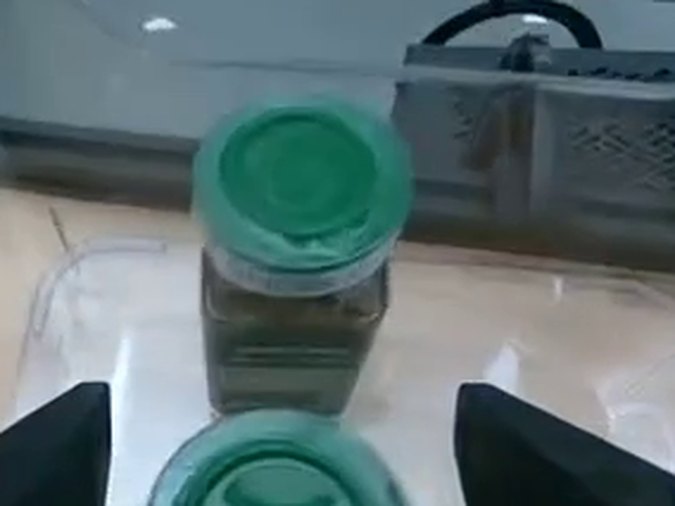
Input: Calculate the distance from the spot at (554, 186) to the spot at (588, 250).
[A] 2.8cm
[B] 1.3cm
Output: A
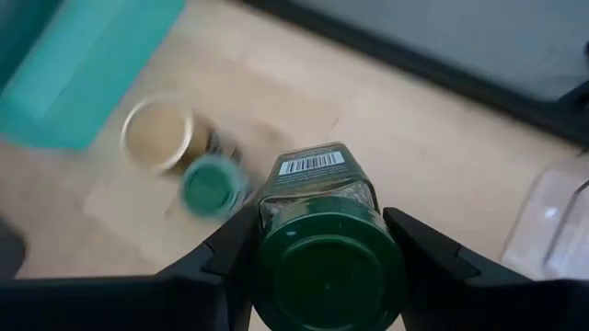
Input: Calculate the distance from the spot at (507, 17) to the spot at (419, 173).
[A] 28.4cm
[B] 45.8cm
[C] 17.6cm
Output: C
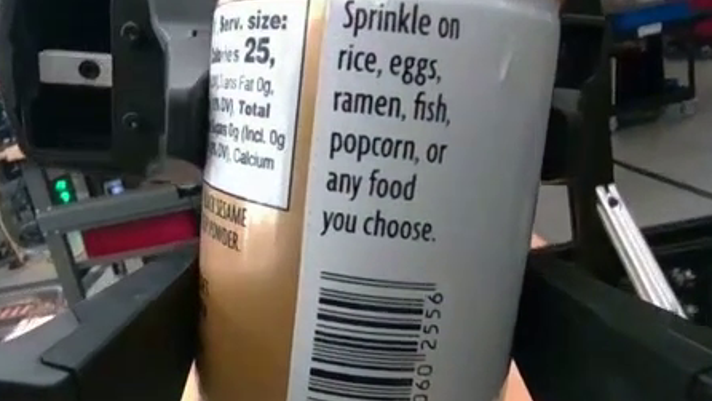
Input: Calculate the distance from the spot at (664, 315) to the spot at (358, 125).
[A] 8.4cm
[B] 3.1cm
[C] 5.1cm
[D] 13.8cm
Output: C
